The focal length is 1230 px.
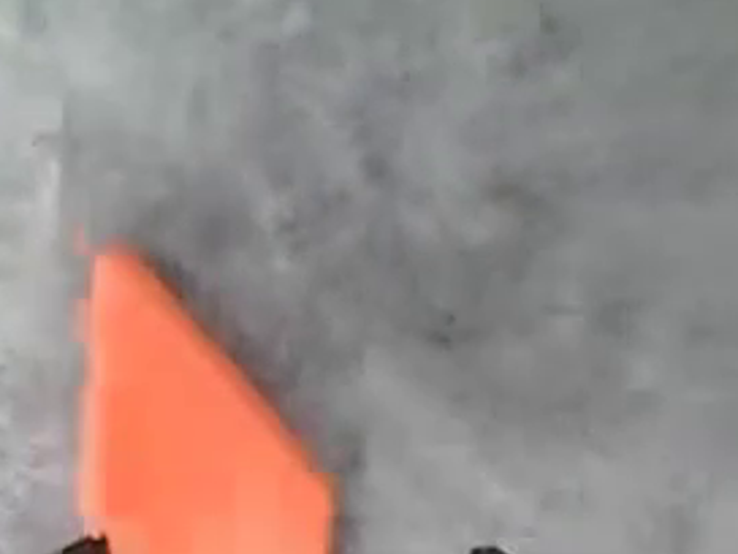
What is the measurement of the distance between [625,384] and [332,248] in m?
0.036

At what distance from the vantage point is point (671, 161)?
0.444 feet

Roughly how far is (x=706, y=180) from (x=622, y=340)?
0.061 ft

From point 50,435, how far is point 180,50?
4.5cm

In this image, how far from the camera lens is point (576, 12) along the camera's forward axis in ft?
0.425

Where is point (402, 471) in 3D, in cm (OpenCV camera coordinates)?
(0.4, 2.2, 14.1)

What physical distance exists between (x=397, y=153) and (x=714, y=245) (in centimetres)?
3.6

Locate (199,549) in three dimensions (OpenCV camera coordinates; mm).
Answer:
(-19, 31, 137)

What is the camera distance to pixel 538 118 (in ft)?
0.432

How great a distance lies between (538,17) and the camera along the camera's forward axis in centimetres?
12.9

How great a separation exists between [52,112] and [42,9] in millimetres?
10

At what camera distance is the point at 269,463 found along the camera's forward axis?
0.135 meters

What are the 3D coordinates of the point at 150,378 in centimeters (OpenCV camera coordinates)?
(-2.3, 1.1, 13.1)

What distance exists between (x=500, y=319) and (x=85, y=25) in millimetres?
54

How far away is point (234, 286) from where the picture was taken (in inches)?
5.19

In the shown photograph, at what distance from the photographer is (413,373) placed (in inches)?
5.42

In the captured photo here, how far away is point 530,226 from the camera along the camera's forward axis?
0.135 m

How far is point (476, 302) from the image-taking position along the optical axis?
5.37 inches
